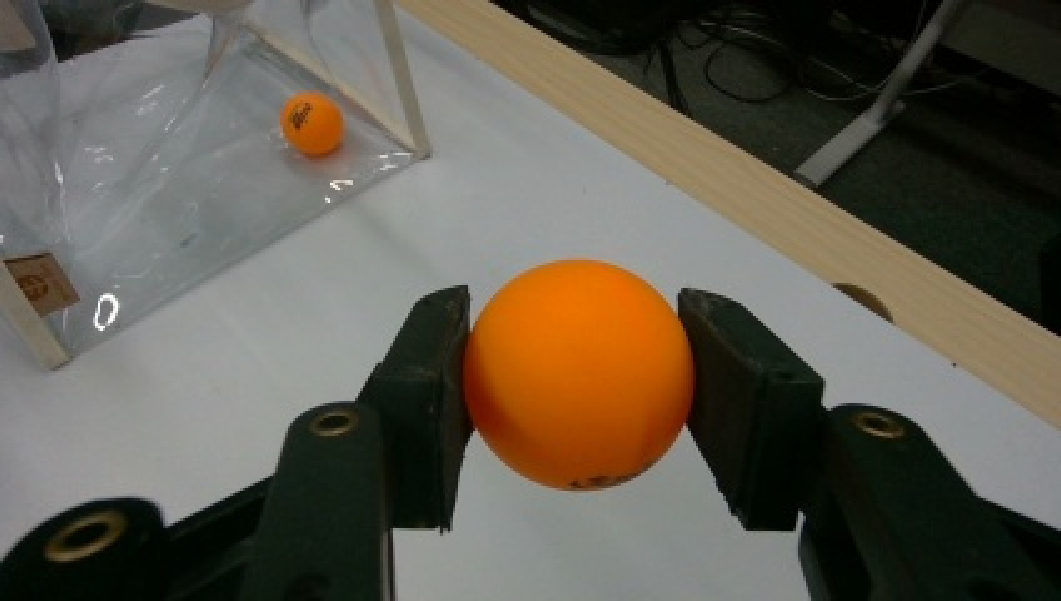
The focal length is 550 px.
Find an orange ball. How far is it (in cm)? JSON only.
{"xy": [311, 116], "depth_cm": 34.9}
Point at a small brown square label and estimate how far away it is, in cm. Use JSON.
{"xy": [41, 281], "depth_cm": 26.2}
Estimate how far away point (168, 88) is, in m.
0.410
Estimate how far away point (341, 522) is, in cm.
5.2
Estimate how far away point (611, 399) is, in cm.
7.6
